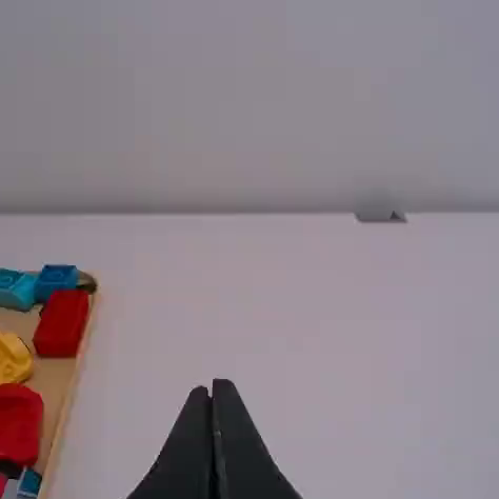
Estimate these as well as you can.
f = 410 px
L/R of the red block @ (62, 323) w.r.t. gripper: Left.
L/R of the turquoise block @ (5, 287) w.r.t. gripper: Left.
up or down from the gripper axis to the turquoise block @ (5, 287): Down.
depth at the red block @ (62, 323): 35.1 cm.
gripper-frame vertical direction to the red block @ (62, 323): Down.
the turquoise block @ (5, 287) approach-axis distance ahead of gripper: 26.5 cm.
